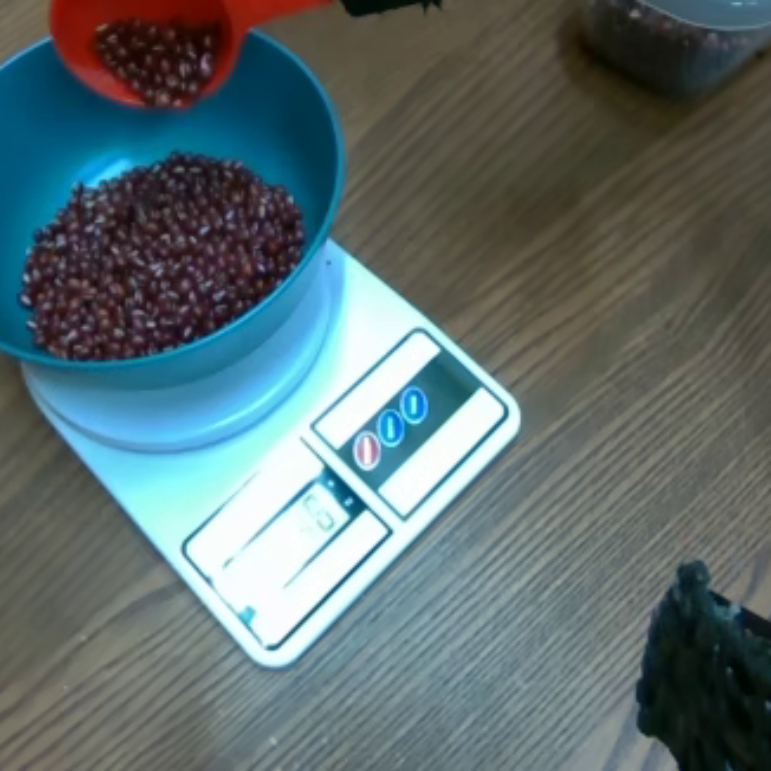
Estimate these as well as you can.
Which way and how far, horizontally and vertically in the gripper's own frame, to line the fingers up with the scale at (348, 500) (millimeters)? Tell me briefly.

You'd move 22 mm to the right and 123 mm down.

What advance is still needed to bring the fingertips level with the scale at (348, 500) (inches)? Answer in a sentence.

In the gripper's forward direction, the gap from the tips to the scale at (348, 500) measures 7.3 in.

